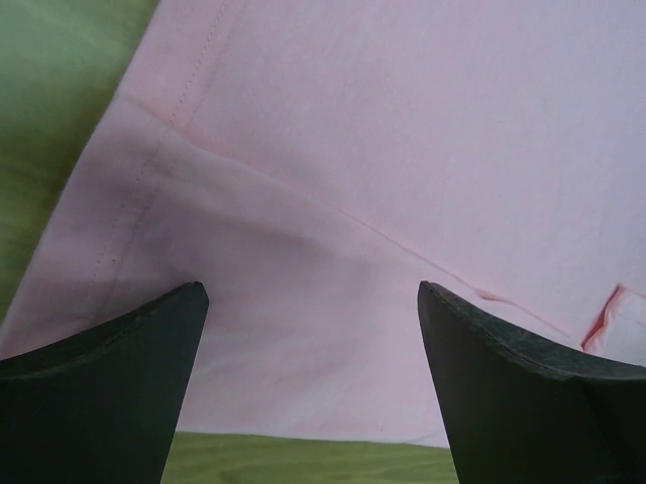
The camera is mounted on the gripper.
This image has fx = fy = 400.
3D dist pixel (x=238, y=347) to pixel (x=411, y=101) = 0.133 m.
pixel (x=85, y=433) or pixel (x=381, y=266) farther away = Pixel (x=381, y=266).
depth excess of pixel (x=573, y=261) over pixel (x=334, y=400) = 0.088 m.
pixel (x=109, y=128) / pixel (x=334, y=400) distance = 0.164 m.
depth order pixel (x=238, y=347) vs pixel (x=109, y=128) - farther = Pixel (x=238, y=347).
